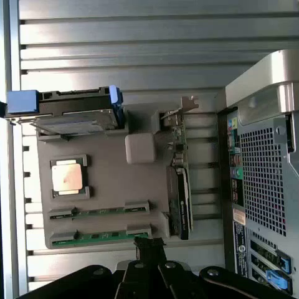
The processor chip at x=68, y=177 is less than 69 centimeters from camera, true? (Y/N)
Y

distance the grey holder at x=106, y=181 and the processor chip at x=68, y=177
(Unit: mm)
57 millimeters

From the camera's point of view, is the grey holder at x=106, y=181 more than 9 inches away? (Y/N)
Y

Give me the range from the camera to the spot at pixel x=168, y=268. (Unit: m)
0.102 meters

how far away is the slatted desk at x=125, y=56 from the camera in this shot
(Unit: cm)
39.1 centimeters

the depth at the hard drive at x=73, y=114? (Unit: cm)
23.0 centimeters

